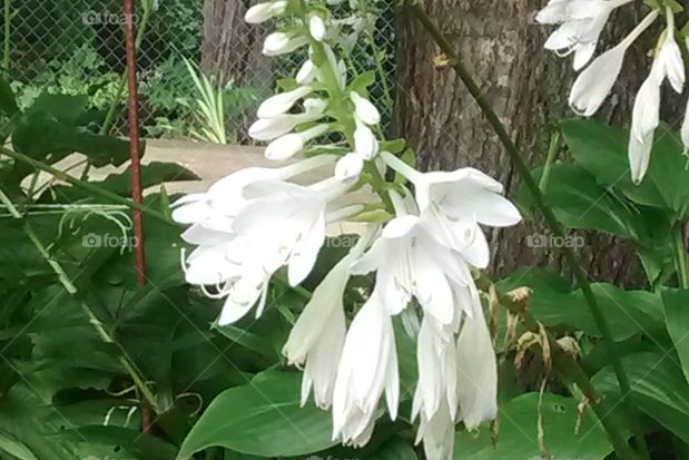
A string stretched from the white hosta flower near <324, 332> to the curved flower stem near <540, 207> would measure 254 millimetres.
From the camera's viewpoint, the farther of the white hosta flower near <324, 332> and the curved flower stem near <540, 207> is the curved flower stem.
